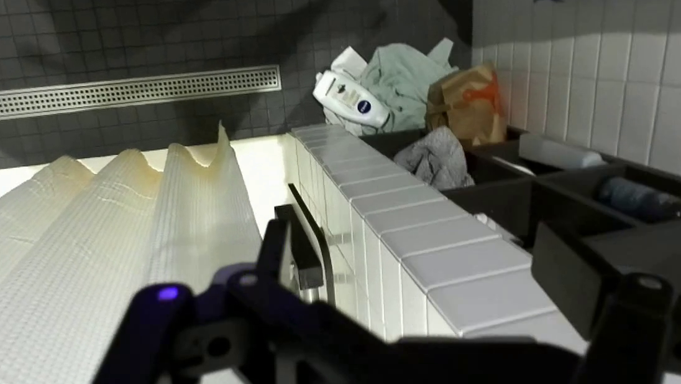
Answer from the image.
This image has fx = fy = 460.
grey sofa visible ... no
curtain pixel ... [99, 264]
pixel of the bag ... [471, 103]
